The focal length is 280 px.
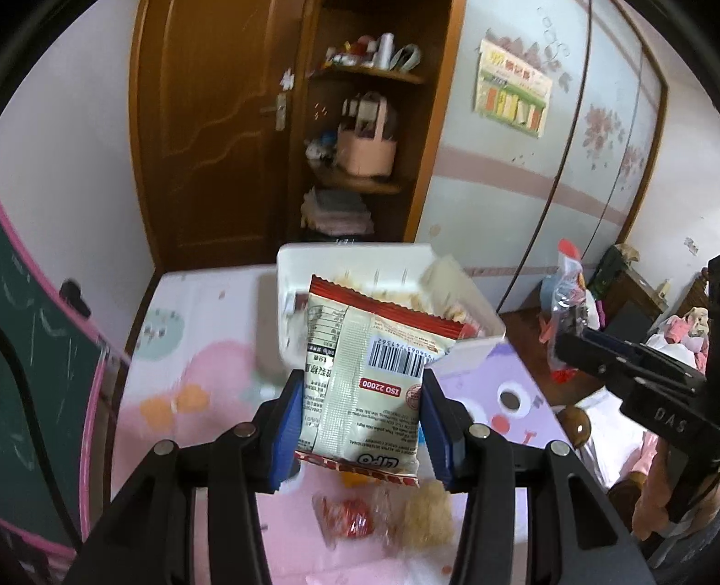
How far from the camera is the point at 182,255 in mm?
1434

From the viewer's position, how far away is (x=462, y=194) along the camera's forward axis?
99.1cm

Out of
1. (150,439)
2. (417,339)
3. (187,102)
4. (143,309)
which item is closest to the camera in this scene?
(417,339)

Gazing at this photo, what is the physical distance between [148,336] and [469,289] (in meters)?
0.558

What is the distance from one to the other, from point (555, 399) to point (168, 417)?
5.400 feet

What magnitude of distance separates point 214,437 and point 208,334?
7.00 inches

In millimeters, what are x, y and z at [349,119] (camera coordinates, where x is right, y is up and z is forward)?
(-53, 869, 1219)

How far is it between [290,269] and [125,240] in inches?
45.95

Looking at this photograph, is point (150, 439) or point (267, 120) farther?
point (267, 120)

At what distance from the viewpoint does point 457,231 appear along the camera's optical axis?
110.4 cm

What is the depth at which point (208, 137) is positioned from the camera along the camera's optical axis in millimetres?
1091

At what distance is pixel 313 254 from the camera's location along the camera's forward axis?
1.590 feet

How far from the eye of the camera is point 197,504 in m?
0.205

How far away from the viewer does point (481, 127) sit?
2.676ft

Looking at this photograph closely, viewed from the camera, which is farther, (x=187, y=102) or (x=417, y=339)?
(x=187, y=102)

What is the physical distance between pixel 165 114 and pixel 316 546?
162.5cm

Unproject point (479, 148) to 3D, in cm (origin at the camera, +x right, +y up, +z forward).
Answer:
(44.0, 53.7, 87.4)

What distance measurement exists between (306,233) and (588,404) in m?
1.392

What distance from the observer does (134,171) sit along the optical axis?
39.75 inches

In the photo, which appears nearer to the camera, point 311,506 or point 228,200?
point 311,506

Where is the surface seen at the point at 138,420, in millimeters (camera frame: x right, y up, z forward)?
(-303, -171, 265)

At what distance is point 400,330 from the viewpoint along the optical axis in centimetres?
11.7

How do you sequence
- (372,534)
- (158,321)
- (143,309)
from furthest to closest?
(143,309)
(158,321)
(372,534)
